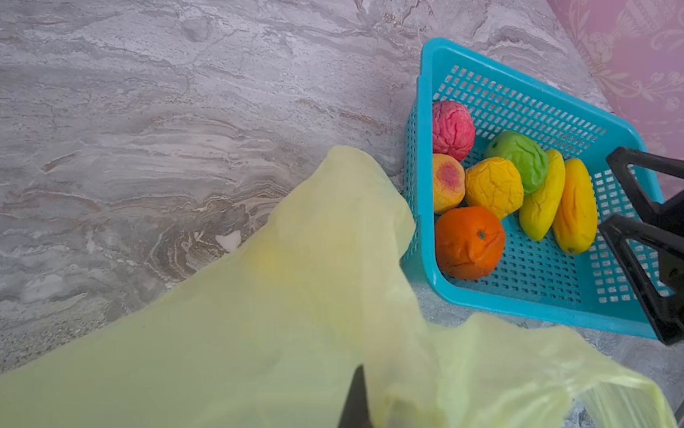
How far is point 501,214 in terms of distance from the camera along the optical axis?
43.0cm

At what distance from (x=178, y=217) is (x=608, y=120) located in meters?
0.518

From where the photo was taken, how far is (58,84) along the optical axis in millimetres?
344

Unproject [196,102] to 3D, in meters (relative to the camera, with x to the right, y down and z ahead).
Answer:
(-0.143, -0.105, 0.381)

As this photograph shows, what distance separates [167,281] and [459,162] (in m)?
0.322

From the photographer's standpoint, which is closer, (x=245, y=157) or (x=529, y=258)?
(x=245, y=157)

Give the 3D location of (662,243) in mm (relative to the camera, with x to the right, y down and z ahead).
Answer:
(191, 16, 209)

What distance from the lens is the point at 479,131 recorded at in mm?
482

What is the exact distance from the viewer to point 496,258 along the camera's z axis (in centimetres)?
38.3

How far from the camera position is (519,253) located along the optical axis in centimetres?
46.8

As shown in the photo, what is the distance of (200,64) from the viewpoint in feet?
1.298

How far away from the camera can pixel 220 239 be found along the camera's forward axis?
0.353 m

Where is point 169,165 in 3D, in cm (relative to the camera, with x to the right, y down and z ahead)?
(-15.5, -4.3, 35.7)

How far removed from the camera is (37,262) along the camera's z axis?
1.003 ft

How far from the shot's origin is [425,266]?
11.71 inches

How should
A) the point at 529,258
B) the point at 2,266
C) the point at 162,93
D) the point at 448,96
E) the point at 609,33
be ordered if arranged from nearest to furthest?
the point at 2,266 < the point at 162,93 < the point at 448,96 < the point at 529,258 < the point at 609,33

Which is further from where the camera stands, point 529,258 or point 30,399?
point 529,258

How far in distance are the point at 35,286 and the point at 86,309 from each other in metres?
0.037

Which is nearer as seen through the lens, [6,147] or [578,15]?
[6,147]

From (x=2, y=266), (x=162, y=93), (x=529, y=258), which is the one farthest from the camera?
(x=529, y=258)

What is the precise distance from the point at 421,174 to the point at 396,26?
29.5cm

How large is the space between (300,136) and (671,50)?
2.307ft

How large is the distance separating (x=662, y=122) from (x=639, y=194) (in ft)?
1.805
